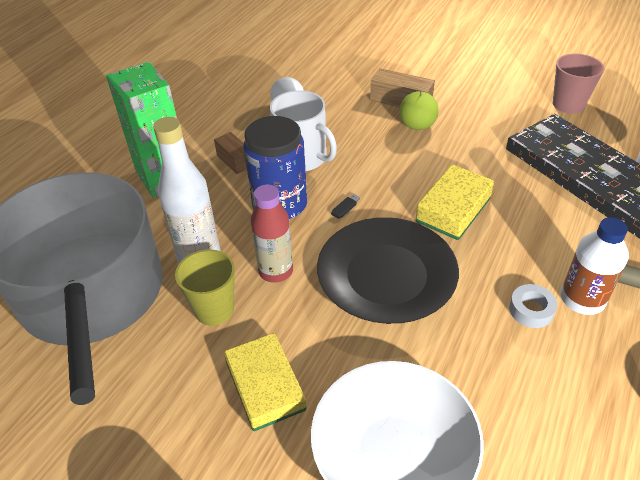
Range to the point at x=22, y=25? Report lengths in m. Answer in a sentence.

In camera coordinates, the point at x=22, y=25 has a depth of 1.375 m.

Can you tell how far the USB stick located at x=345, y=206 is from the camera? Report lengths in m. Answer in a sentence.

The distance between the lens and the USB stick located at x=345, y=206 is 0.934 m.

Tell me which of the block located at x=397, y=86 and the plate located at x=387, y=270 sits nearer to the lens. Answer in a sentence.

Between the block located at x=397, y=86 and the plate located at x=387, y=270, the one more in the foreground is the plate.

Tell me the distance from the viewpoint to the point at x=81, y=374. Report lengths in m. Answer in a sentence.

The z-distance from the camera to the point at x=81, y=374 is 0.590 m.

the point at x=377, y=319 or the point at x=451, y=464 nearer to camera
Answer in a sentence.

Between the point at x=377, y=319 and the point at x=451, y=464, the lens is nearest to the point at x=451, y=464.

